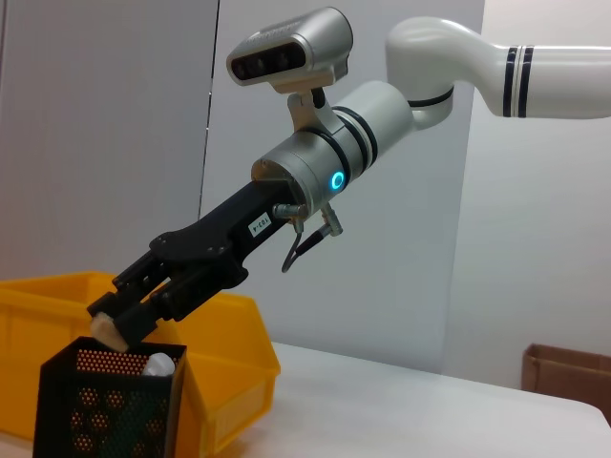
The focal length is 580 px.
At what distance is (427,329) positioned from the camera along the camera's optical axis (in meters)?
0.837

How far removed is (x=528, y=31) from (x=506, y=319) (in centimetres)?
123.8

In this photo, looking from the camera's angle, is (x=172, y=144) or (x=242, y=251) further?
(x=172, y=144)

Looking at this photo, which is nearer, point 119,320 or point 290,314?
point 119,320

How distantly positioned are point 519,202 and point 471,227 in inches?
9.05

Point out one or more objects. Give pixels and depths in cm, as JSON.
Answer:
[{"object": "tan eraser", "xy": [111, 330], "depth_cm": 36.1}]

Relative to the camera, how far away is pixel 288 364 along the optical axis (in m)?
0.761

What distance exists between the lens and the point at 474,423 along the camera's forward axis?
0.616m

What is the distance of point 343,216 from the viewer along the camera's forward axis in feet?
2.845

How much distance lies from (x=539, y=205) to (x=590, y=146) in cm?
31.3

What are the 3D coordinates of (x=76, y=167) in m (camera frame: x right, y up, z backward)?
(-0.247, 0.072, -0.652)

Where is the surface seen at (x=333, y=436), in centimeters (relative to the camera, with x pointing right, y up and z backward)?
(3.2, -18.9, -54.0)

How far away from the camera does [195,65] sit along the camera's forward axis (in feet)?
2.851

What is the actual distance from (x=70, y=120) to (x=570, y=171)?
7.674 feet

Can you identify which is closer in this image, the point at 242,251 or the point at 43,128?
the point at 242,251

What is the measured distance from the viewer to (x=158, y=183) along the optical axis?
0.808 m

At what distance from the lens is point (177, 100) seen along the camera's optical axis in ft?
2.725

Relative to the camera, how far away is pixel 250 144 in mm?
902
